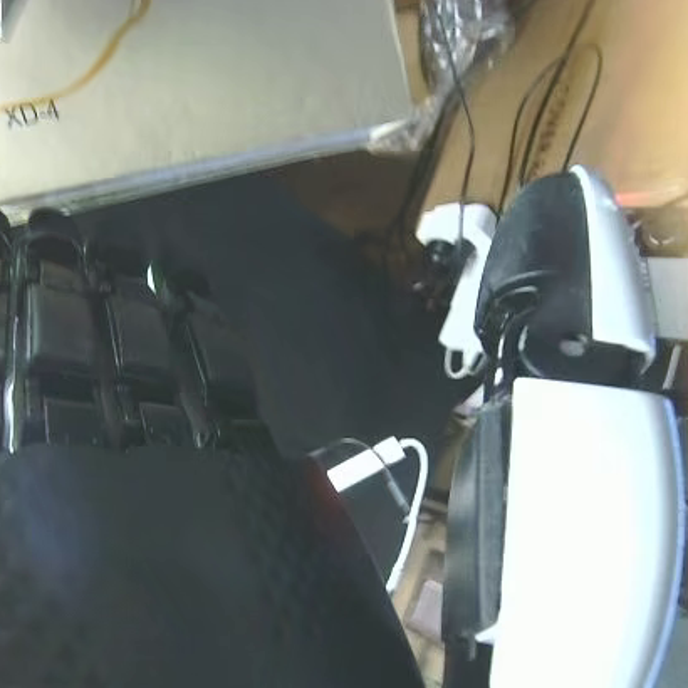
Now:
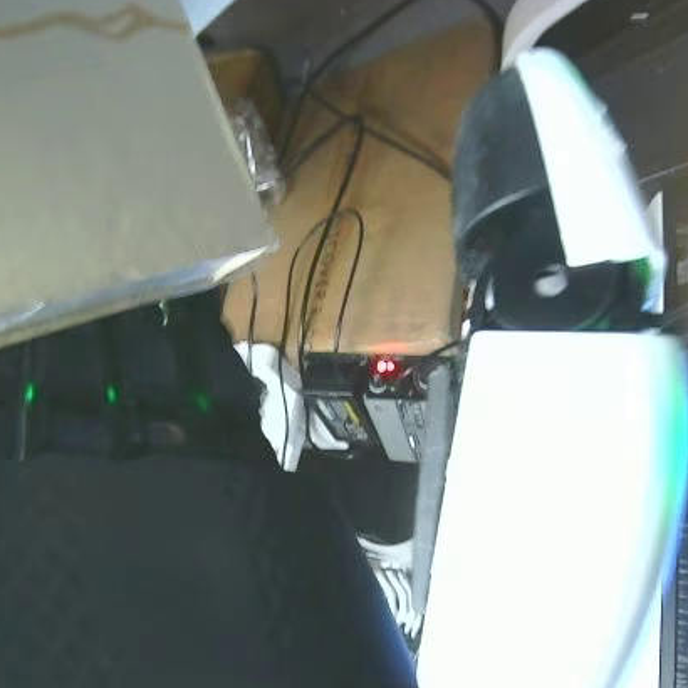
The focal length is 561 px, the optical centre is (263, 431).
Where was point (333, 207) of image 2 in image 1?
[567, 46]
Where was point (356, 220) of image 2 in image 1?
[595, 58]
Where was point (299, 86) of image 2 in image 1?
out of view
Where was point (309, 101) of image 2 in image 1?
out of view
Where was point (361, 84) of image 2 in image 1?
out of view
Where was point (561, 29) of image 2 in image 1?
out of view
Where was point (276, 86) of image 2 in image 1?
out of view
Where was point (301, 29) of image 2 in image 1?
out of view
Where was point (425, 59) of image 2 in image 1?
out of view
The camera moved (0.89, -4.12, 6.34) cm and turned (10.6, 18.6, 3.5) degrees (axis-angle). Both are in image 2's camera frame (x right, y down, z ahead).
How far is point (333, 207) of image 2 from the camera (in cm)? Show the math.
In image 1: (567, 46)
Lens distortion: too large to triangulate
Depth by eye ≈ 66.7 cm
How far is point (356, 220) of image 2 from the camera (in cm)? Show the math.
In image 1: (595, 58)
Lens distortion: too large to triangulate
Depth by eye ≈ 63.9 cm
